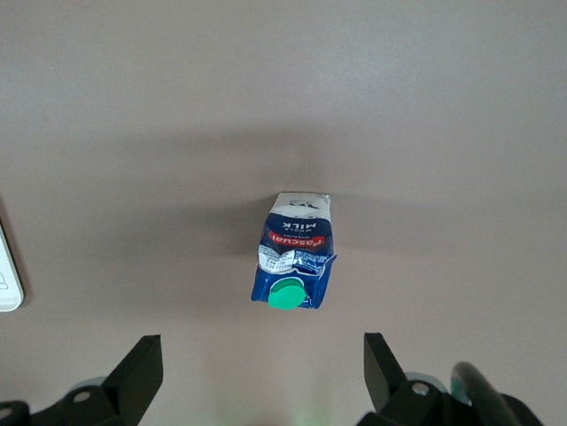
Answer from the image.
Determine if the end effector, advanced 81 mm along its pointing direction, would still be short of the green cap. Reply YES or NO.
YES
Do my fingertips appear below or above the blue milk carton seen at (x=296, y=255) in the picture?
below
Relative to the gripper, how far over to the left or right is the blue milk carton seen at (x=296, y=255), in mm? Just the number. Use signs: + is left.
-21
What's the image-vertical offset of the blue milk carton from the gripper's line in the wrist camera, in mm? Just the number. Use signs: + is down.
-8
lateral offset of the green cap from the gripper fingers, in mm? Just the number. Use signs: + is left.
-13
